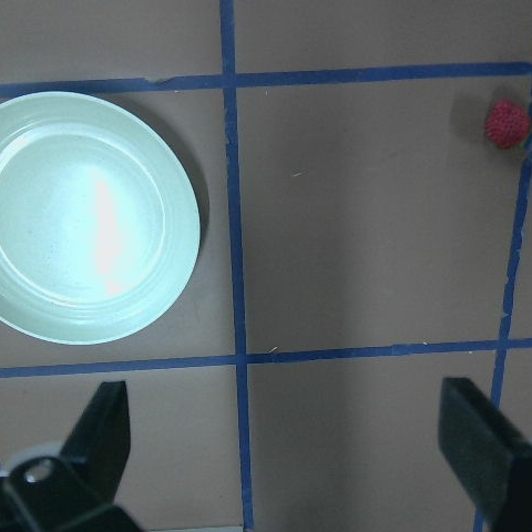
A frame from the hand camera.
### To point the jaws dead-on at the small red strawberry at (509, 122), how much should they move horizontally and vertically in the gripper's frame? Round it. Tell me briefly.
It's 0.18 meters right and 0.10 meters up.

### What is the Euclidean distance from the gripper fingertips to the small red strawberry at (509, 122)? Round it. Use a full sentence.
The distance separating the small red strawberry at (509, 122) from the fingertips is 0.33 meters.

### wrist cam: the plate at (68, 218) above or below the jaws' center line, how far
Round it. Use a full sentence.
In the eye-in-hand camera, the up/down gap between the gripper's aim and the plate at (68, 218) is 0.02 meters up.

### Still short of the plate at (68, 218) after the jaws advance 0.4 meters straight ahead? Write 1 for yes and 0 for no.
0

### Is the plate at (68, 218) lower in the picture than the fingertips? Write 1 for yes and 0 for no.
0.

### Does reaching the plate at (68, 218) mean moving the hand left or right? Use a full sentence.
Compared with the jaws, the plate at (68, 218) is off to the left.

